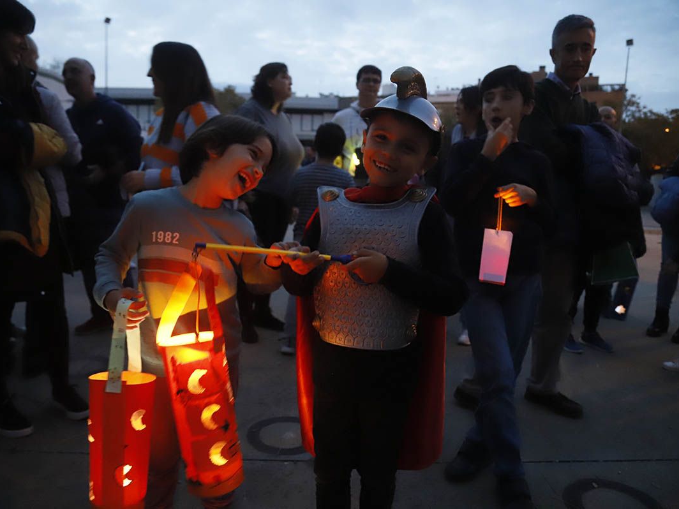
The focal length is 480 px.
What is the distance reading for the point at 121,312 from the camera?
1277 millimetres

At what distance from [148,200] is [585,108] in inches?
94.5

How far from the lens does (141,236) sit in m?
1.63

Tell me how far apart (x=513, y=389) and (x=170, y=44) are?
90.1 inches

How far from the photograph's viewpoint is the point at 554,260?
8.85 feet

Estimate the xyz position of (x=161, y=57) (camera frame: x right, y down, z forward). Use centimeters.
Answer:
(-89, -99, 240)

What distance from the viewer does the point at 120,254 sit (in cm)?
165

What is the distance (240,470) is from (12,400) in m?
1.90

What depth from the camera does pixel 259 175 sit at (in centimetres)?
165

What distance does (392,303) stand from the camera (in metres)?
1.52

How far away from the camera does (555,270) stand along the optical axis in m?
2.70

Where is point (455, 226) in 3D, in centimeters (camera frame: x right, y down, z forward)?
(56, -14, 238)

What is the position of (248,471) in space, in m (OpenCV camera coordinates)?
(-0.42, 1.00, 2.22)

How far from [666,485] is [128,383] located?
94.8 inches

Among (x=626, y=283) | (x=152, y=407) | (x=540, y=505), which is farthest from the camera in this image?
(x=626, y=283)

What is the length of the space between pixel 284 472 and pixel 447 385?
142 centimetres

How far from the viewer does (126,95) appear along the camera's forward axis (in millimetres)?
41849

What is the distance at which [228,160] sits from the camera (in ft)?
5.21

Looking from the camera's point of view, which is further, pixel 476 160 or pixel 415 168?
pixel 476 160

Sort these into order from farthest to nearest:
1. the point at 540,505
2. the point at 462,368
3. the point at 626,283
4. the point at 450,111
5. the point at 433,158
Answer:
the point at 450,111 → the point at 626,283 → the point at 462,368 → the point at 540,505 → the point at 433,158

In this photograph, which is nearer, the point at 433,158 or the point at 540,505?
the point at 433,158

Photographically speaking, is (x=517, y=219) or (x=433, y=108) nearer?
(x=433, y=108)

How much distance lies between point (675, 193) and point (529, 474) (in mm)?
2686
